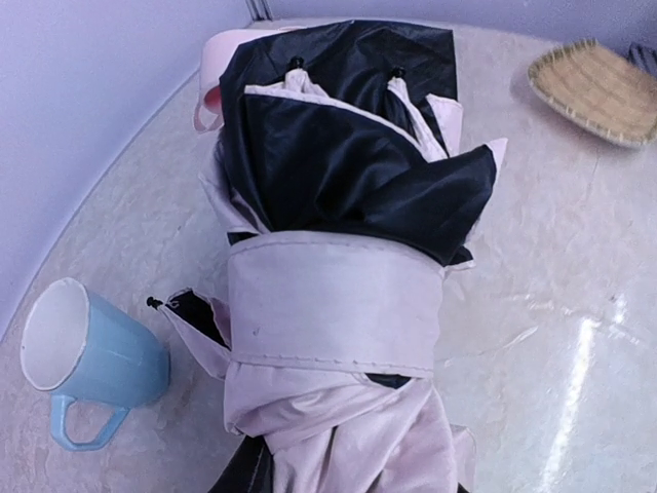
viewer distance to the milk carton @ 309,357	milk carton not found
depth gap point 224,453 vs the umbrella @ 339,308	6.4 inches
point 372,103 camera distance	3.5 inches
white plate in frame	false
